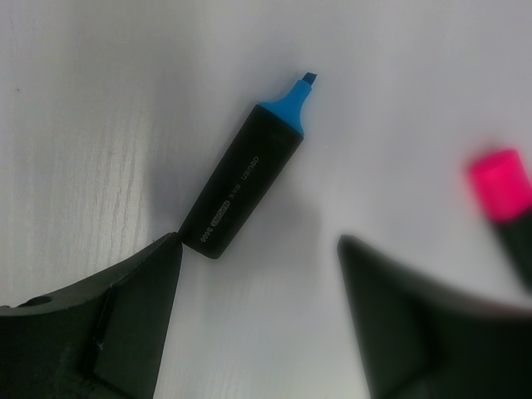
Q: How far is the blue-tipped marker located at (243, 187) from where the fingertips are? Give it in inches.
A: 1 inch.
